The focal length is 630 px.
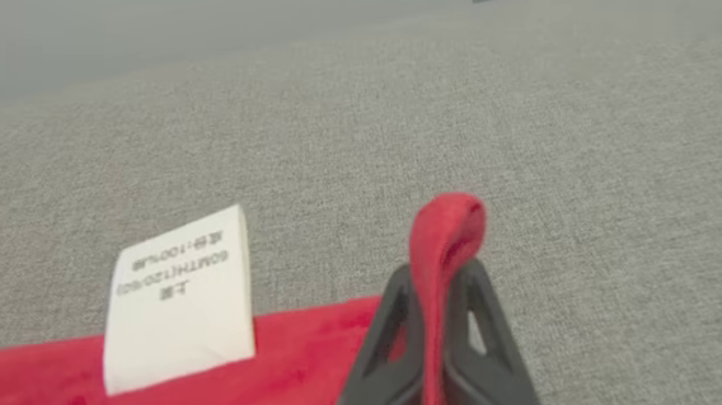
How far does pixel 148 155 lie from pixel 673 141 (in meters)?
0.212

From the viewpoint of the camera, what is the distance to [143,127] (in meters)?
0.298

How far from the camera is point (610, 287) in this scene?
6.84 inches

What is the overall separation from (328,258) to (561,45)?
0.155 meters

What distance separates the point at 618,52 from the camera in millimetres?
262

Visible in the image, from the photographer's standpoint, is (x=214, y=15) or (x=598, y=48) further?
(x=214, y=15)

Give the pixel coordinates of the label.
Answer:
[182, 300]

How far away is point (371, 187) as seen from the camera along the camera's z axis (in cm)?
22.7

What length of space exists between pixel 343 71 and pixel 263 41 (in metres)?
0.349

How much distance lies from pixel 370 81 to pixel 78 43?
1.433 feet

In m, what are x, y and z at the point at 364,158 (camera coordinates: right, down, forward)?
(0.002, -0.017, 0.241)

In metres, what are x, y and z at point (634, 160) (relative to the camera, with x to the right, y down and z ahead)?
(0.096, -0.014, 0.209)

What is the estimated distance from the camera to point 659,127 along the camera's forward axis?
0.219 metres

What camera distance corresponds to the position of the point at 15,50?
2.009ft

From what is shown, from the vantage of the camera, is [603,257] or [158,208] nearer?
[603,257]

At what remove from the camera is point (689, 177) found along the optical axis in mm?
197

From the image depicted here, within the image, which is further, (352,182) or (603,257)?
(352,182)

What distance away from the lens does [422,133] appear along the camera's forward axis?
245 mm
